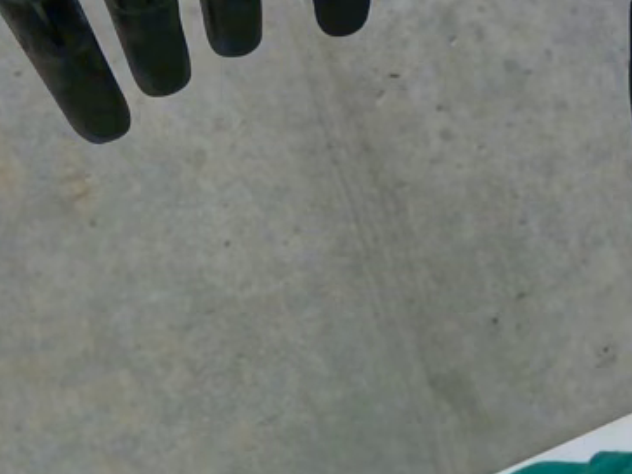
The distance from the camera to the surface at column 549, row 282 is 0.716 metres.
The distance from the camera to the surface at column 313, row 188 is 0.681 metres.
The distance from the camera to the surface at column 591, row 230 is 0.727 metres.
The distance from the camera to the surface at column 261, row 82 is 0.678 metres.
The distance from the camera to the surface at column 221, row 454 is 0.651 metres.
